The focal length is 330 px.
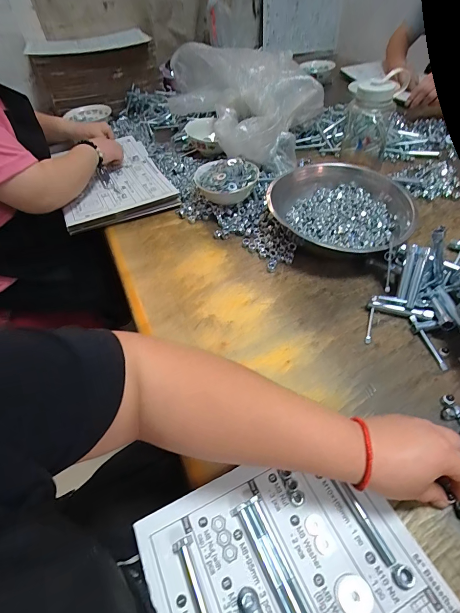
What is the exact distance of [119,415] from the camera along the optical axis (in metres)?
0.25

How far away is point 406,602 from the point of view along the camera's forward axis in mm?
285

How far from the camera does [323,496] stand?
34.1cm

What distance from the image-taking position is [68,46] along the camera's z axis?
104.7cm

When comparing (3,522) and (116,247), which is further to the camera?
(116,247)

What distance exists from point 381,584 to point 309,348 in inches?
10.19

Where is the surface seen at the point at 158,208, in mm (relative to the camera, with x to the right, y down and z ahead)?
(-156, -214, 725)

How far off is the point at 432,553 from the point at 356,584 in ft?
0.26

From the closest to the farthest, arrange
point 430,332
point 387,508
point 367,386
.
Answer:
point 387,508
point 367,386
point 430,332

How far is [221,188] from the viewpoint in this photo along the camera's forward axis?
0.65 metres

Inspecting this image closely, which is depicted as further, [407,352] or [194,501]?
[407,352]

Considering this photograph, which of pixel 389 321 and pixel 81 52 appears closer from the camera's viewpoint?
pixel 389 321

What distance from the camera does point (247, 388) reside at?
0.939 ft

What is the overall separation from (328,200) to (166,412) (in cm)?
53.5

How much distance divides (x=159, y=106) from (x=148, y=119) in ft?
0.18

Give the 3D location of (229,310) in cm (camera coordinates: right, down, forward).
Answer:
(0.0, 0.6, 53.0)

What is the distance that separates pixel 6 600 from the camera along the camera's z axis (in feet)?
0.53

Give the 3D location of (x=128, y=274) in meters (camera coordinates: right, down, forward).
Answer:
(-0.183, -0.057, 0.596)

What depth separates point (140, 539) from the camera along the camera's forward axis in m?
0.33

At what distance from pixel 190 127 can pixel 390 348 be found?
0.75m

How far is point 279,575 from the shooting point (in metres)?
0.30

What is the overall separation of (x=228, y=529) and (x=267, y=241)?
457 millimetres

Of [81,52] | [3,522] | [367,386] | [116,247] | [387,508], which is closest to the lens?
[3,522]
